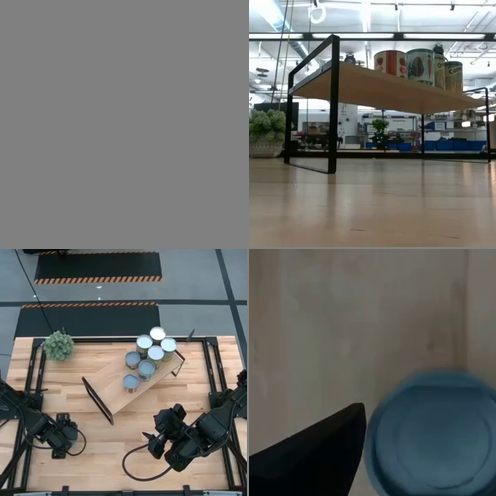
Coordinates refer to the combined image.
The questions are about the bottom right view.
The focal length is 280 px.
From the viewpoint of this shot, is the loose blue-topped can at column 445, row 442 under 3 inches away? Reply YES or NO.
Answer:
NO
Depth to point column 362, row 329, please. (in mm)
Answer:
146 millimeters
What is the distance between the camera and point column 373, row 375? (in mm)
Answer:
148 millimeters
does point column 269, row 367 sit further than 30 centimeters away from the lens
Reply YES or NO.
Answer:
NO
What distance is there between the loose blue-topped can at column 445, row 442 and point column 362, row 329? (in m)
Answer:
0.069 meters
